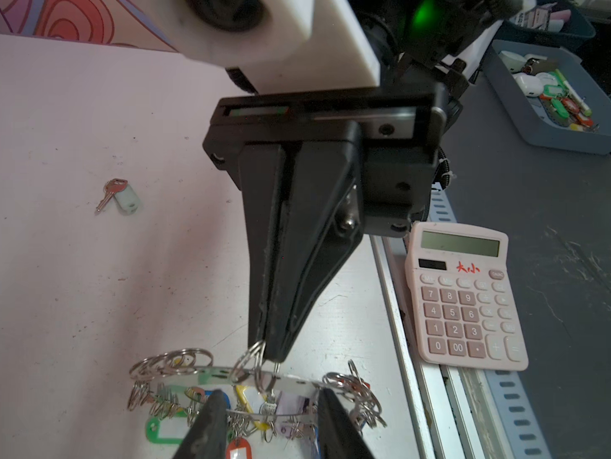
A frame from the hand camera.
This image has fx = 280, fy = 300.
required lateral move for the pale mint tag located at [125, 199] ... Left.
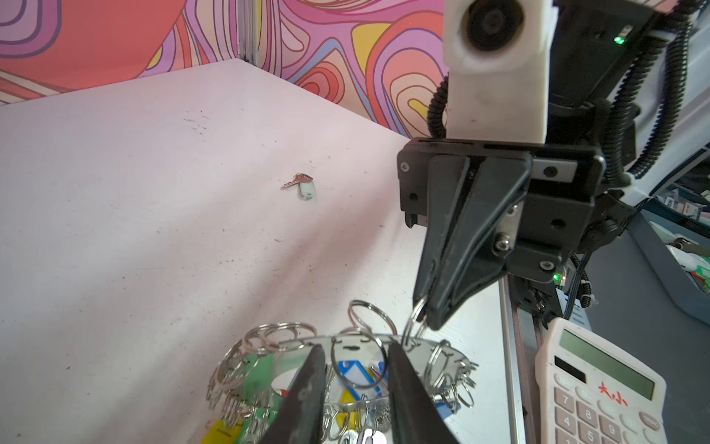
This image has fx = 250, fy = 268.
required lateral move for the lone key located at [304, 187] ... Left.
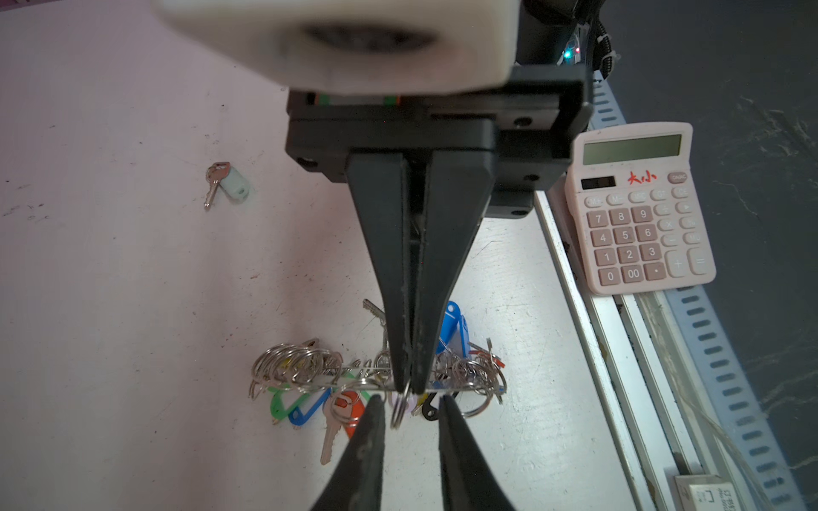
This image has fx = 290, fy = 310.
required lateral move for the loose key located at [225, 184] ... Left.
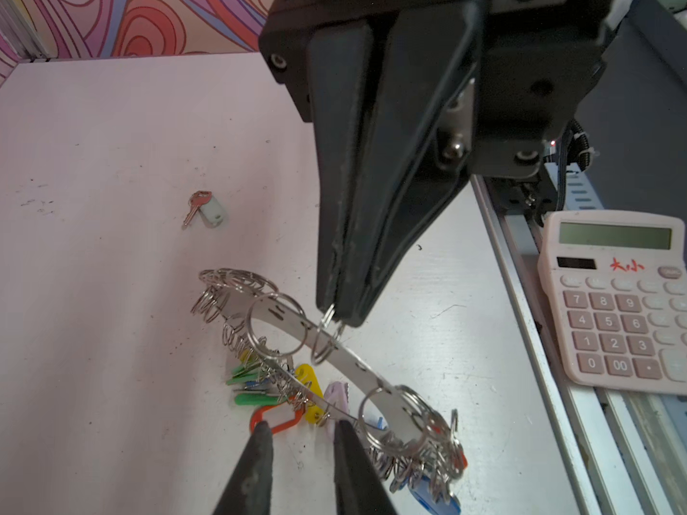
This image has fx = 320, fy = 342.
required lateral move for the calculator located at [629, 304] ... Right.
